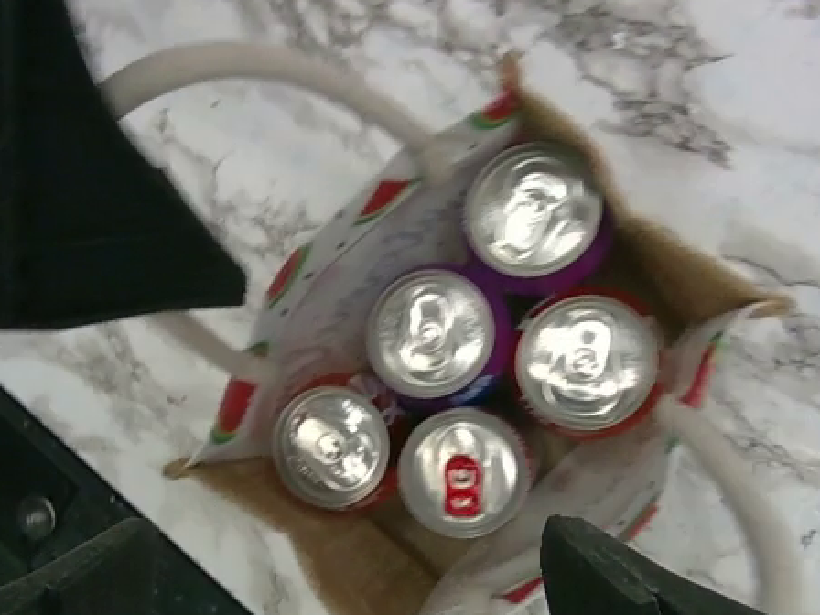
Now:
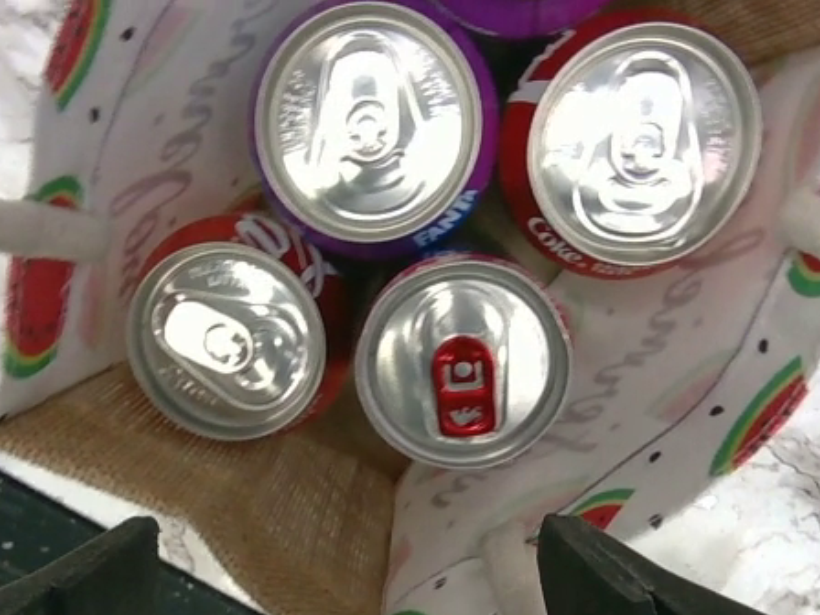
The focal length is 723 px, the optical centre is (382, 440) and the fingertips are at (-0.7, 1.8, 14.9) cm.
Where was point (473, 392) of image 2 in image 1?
[466, 489]
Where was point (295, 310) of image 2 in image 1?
[374, 431]
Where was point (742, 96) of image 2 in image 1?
[647, 340]
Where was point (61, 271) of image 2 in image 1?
[250, 390]
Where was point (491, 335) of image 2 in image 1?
[480, 457]
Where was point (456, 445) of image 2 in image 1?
[454, 522]
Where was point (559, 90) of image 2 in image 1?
[538, 324]
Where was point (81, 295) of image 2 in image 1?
[256, 406]
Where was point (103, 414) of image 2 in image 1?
[251, 477]
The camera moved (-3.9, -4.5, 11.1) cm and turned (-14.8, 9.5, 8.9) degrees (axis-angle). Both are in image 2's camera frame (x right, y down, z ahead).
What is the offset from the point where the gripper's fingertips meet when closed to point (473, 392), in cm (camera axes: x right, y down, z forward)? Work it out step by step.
Match in image 1: (466, 489)
Lens distortion: small
Without the rotation = (466, 489) rotated by (14.8, -9.5, -8.9) degrees = (338, 297)
Shift in x = 338 - 473 = -135 px
Pixels from centre = 338 - 382 = -44 px
Depth = (focal length * move right - pixels from centre * move ahead) / shift = (723 * (-3.9) - (-44) * 11.1) / (-135) = (-2819.7 - (-488.4)) / (-135) = -2331.3 / (-135) = 17.3 cm
Right of the camera = (x - centre x) * depth / focal length = (473 - 382) * 17.3 / 723 = 2.2 cm
Down from the camera = (y - centre y) * depth / focal length = (392 - 440) * 17.3 / 723 = -1.1 cm
From the fingertips = (right, down, depth) - fingertips = (2.2, -1.1, 17.3) - (-0.7, 1.8, 14.9) = (2.9, -2.9, 2.4) cm
Is that point where the fingertips would close? no
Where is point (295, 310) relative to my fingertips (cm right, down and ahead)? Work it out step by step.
Match in image 1: (374, 431)
Lens distortion: small
Without the rotation = (374, 431) rotated by (14.8, -9.5, -8.9) degrees = (233, 249)
Shift in x = 233 - 295 = -62 px
Pixels from centre = 233 - 382 = -149 px
Depth = (focal length * move right - pixels from centre * move ahead) / shift = (723 * (-3.9) - (-149) * 11.1) / (-62) = (-2819.7 - (-1653.9)) / (-62) = -1165.8 / (-62) = 18.8 cm
Right of the camera = (x - centre x) * depth / focal length = (295 - 382) * 18.8 / 723 = -2.3 cm
Down from the camera = (y - centre y) * depth / focal length = (310 - 440) * 18.8 / 723 = -3.4 cm
From the fingertips = (right, down, depth) - fingertips = (-2.3, -3.4, 18.8) - (-0.7, 1.8, 14.9) = (-1.6, -5.2, 3.9) cm
Is that point where the fingertips would close? no
